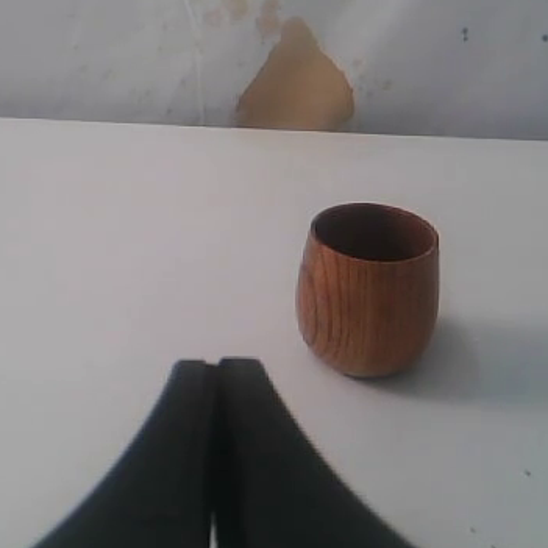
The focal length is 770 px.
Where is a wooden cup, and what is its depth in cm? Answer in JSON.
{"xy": [367, 286], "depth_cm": 38.1}
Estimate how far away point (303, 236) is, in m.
0.557
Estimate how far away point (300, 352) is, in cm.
43.5
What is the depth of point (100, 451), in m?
0.365
